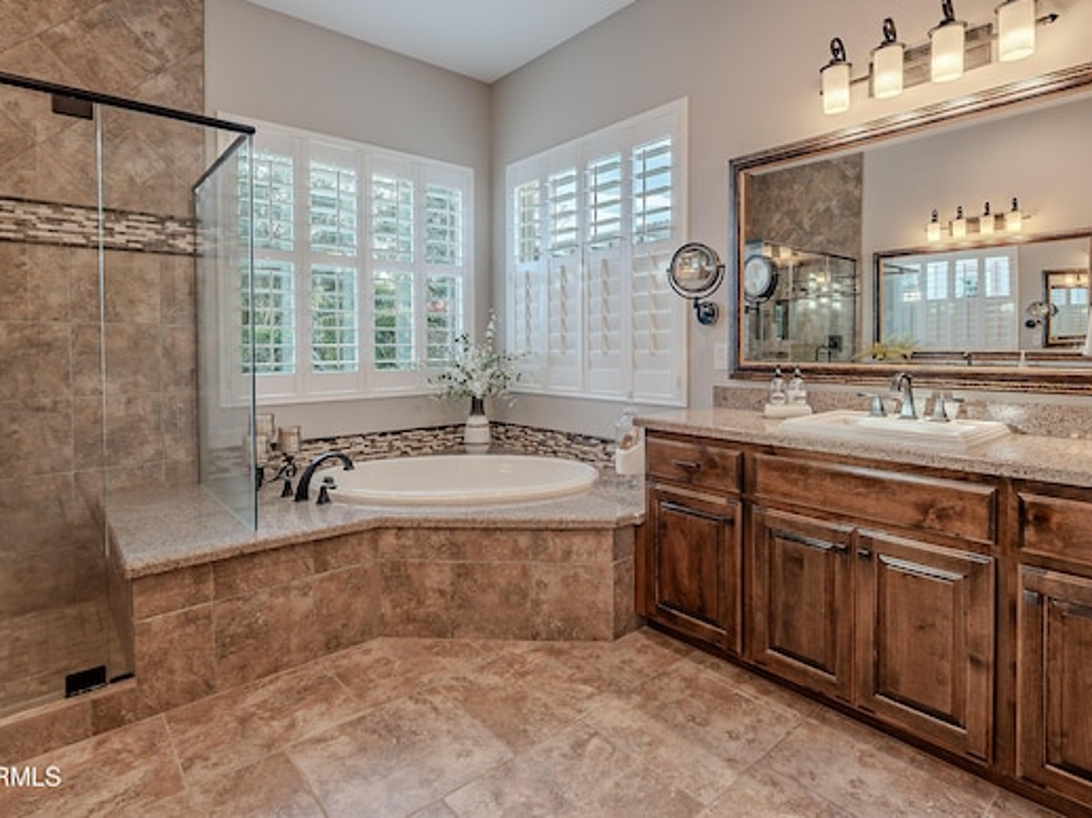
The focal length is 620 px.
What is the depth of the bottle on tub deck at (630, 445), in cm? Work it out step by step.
Opposite edges: (628, 406), (628, 476)
True size ≈ 33.3 cm
Apparent size = 476 - 406 = 70 px
Distance from the camera = focal length * true size / apparent size = 620 * 33.3 / 70 = 294.9 cm
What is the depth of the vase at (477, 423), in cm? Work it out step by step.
Opposite edges: (477, 396), (477, 451)
True size ≈ 35.9 cm
Apparent size = 451 - 396 = 55 px
Distance from the camera = focal length * true size / apparent size = 620 * 35.9 / 55 = 404.7 cm
